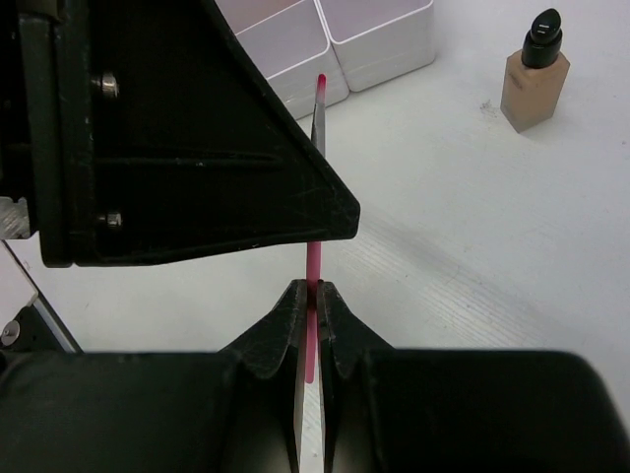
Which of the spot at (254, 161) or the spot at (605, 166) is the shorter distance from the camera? the spot at (254, 161)
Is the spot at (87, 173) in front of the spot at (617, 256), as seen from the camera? yes
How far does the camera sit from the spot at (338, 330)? 9.3 cm
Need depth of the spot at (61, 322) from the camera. 45.1 cm
